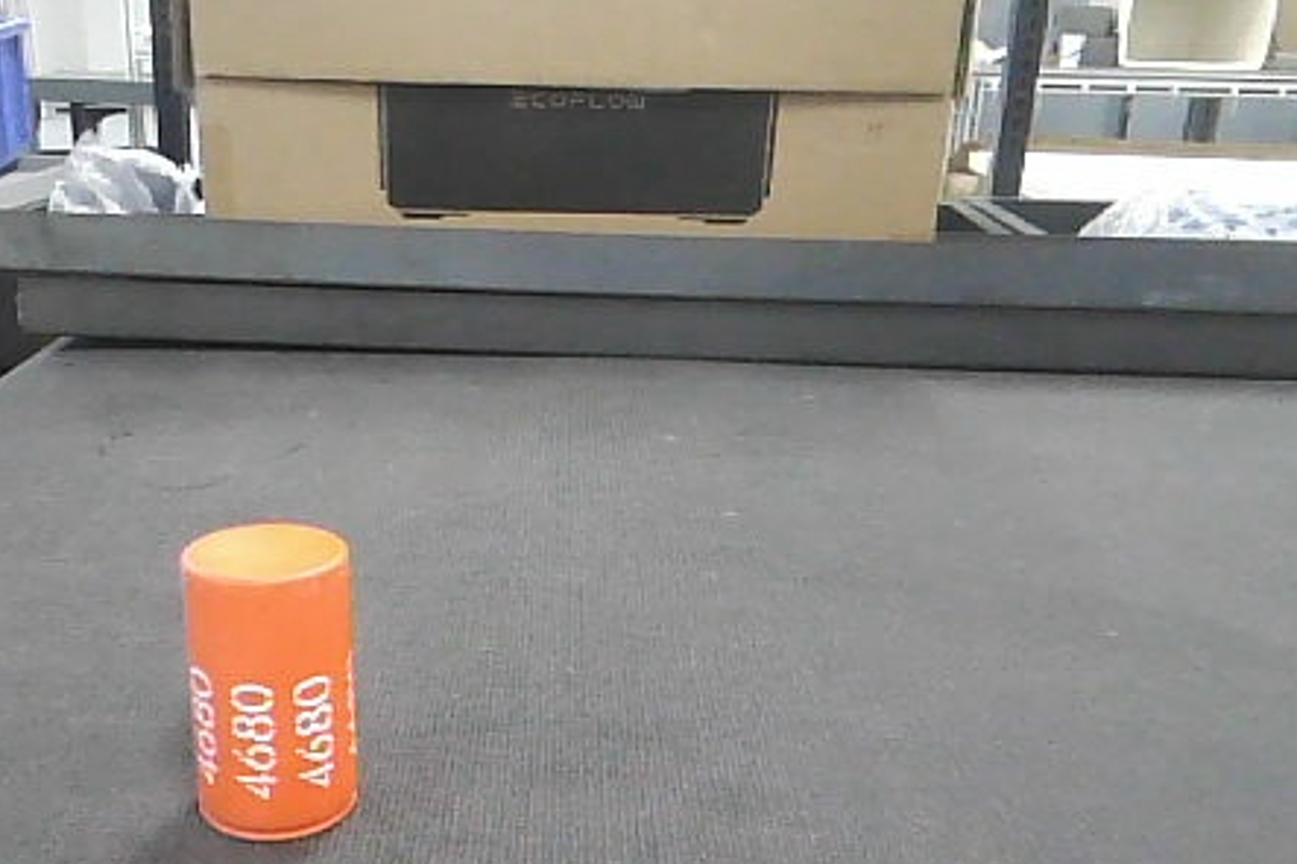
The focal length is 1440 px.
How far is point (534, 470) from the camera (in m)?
0.719
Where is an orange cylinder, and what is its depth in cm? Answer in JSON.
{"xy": [267, 683], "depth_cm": 38.4}
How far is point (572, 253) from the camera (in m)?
0.892
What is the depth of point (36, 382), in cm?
87.4
